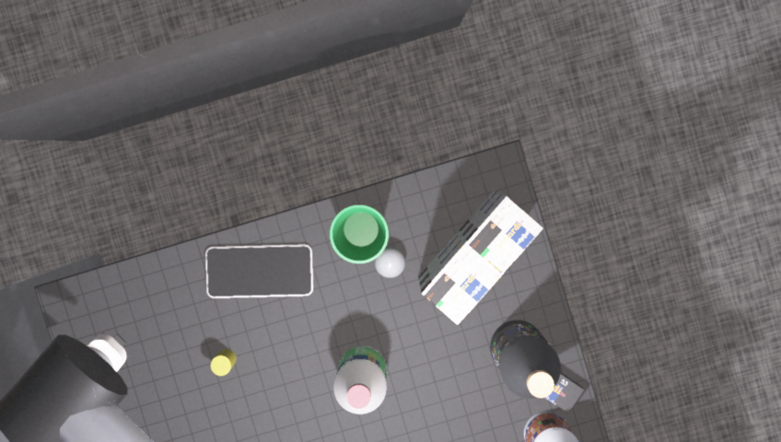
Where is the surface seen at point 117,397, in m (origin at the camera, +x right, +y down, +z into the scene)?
(-0.299, 0.193, 1.463)

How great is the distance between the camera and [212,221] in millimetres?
2501

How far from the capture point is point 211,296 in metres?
1.863

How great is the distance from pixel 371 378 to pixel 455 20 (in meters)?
0.833

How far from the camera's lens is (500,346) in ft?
5.747

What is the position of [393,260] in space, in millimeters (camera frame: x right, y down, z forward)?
(4, 53, 1826)

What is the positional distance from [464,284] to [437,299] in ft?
0.127

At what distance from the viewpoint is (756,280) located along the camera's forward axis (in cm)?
250.6

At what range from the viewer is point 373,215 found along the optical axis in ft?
6.018

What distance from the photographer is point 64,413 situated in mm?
1438

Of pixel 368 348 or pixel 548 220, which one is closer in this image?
pixel 368 348

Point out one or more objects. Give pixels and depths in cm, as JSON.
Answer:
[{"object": "ball", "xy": [390, 262], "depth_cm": 182.5}, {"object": "phone", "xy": [259, 271], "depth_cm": 186.1}]

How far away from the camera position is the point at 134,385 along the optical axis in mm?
1878

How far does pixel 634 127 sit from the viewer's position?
98.05 inches

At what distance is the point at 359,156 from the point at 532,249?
2.285 feet

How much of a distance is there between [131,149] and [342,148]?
39.3cm

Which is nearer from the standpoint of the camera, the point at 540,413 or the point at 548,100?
the point at 540,413
